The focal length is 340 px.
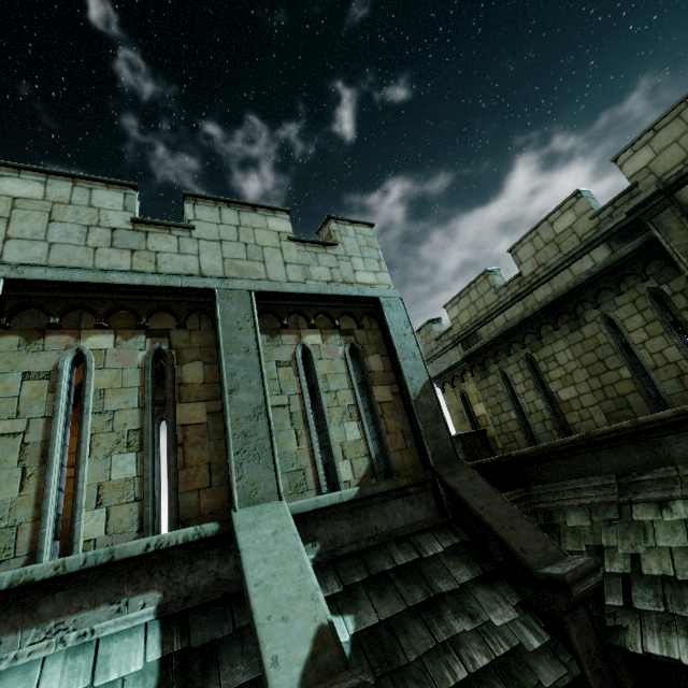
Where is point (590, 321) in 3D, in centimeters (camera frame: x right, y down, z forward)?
(600, -54, 836)

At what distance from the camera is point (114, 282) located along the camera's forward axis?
5.00 meters

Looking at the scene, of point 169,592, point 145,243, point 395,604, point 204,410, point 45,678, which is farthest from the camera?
point 145,243

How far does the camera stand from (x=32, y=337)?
4.50 m

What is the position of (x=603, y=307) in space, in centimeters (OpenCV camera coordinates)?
(611, -85, 810)

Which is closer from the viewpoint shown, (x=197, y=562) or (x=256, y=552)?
(x=256, y=552)

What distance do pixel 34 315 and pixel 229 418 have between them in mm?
2938

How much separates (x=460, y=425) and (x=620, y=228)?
7391 mm

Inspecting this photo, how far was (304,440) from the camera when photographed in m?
5.32

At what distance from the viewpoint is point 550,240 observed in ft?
29.3

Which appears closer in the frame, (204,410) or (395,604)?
(395,604)

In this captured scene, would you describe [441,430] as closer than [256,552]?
No

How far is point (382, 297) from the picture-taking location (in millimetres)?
7117

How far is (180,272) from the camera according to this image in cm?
555

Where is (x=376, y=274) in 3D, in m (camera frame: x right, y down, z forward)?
(0.71, -1.50, 7.46)

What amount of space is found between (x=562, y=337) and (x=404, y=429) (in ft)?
18.6

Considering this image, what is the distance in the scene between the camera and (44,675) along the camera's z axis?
10.0 ft

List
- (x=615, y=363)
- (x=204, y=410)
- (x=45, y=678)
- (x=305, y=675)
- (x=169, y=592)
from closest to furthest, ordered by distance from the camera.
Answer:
1. (x=305, y=675)
2. (x=45, y=678)
3. (x=169, y=592)
4. (x=204, y=410)
5. (x=615, y=363)

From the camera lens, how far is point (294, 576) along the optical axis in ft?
11.9

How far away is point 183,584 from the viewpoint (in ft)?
12.9

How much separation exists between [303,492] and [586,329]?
781 cm

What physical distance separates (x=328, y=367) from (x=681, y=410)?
4.91 meters

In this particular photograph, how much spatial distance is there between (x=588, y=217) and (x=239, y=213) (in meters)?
7.93
